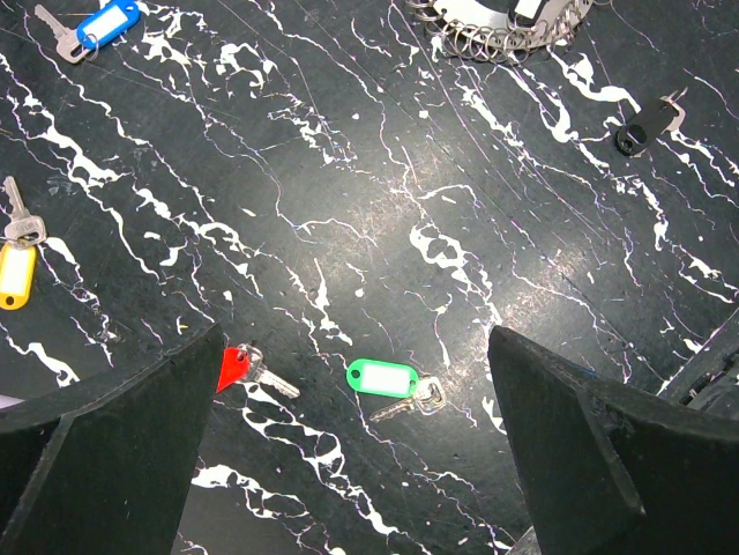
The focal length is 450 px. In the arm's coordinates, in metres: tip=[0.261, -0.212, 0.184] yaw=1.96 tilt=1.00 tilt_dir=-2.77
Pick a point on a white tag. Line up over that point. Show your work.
White tag: at (113, 17)
Going straight down, the gripper lands at: (350, 338)
Error right in the picture ~ -0.173 m
Error up in the picture ~ 0.228 m
Picture right, in the arm's axes = (cos(yaw), sin(yaw)) = (cos(1.96), sin(1.96)) = (-0.379, 0.925)
Picture up, in the arm's axes = (-sin(yaw), cos(yaw)) = (-0.925, -0.379)
Move = error right * picture right + error up * picture up = -0.173 * (-0.379, 0.925) + 0.228 * (-0.925, -0.379) = (-0.145, -0.246) m
New position = tip + move = (0.261, -0.212) + (-0.145, -0.246) = (0.116, -0.458) m
Length of the move = sqrt((-0.145)**2 + (-0.246)**2) = 0.286 m
Lined up to begin with (within 0.02 m)? 0.286 >= 0.02, so no
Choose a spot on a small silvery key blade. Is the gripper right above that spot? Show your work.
Small silvery key blade: at (27, 230)
Going straight down, the gripper lands at: (350, 338)
Error right in the picture ~ -0.225 m
Error up in the picture ~ 0.073 m
Picture right, in the arm's axes = (cos(yaw), sin(yaw)) = (cos(1.96), sin(1.96)) = (-0.379, 0.925)
Picture up, in the arm's axes = (-sin(yaw), cos(yaw)) = (-0.925, -0.379)
Move = error right * picture right + error up * picture up = -0.225 * (-0.379, 0.925) + 0.073 * (-0.925, -0.379) = (0.018, -0.236) m
New position = tip + move = (0.261, -0.212) + (0.018, -0.236) = (0.279, -0.448) m
Length of the move = sqrt(0.018**2 + (-0.236)**2) = 0.237 m
Lined up (within 0.02 m)? 0.237 >= 0.02, so no
